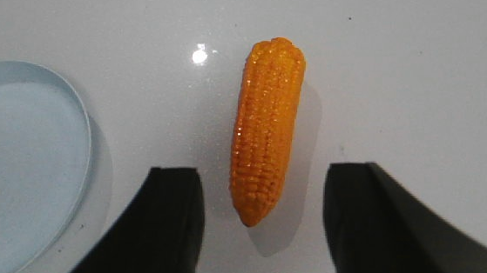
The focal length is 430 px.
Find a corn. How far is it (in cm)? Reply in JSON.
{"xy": [275, 64], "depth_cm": 30.9}
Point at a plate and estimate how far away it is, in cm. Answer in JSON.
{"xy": [33, 119], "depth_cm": 35.8}
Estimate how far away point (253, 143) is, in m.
0.28
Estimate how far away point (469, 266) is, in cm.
7.4
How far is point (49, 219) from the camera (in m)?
0.32
